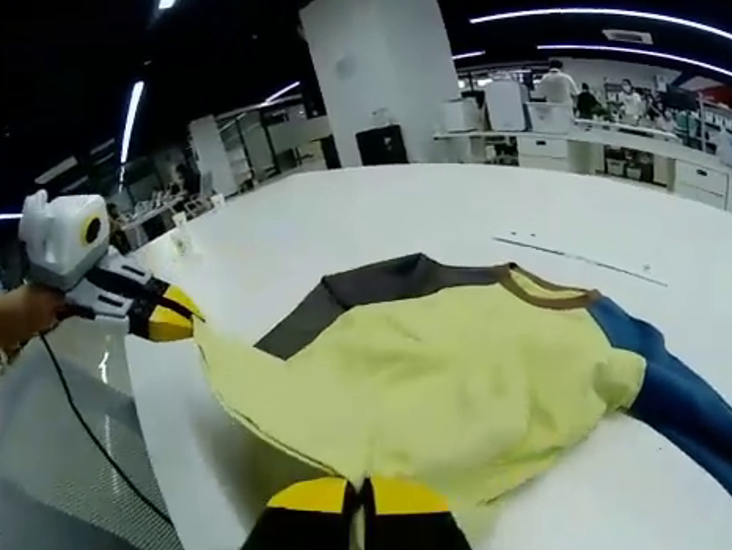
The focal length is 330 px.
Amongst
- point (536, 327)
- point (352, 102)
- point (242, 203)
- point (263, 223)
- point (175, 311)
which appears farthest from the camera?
point (352, 102)

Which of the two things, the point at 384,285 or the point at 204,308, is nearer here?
the point at 384,285

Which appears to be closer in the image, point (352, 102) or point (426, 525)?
point (426, 525)

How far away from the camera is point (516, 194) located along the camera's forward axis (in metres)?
0.74

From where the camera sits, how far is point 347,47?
8.523 ft

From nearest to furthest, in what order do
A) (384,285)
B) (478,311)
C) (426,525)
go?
(426,525)
(478,311)
(384,285)

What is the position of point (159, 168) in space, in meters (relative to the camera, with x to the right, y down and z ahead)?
(-3.792, -2.138, 5.121)

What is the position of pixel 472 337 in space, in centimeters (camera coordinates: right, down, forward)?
(10.7, 6.0, 31.5)

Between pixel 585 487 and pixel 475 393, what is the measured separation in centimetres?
11.9

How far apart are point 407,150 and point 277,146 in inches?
169.67

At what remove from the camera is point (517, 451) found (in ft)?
0.61

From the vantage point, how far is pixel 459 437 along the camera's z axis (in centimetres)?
20.2

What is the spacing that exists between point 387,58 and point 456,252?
8.721ft

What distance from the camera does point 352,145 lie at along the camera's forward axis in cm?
312.3

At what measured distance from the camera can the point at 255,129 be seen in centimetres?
599.1

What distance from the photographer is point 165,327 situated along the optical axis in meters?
0.24

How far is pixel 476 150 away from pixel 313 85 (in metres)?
1.87

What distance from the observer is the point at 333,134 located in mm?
3259

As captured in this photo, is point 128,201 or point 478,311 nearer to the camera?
point 478,311

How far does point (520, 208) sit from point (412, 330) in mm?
455

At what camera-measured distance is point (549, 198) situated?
672mm

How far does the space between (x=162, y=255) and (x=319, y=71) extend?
2.84 meters

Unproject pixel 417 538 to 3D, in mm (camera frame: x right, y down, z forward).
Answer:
(14, 65, 63)
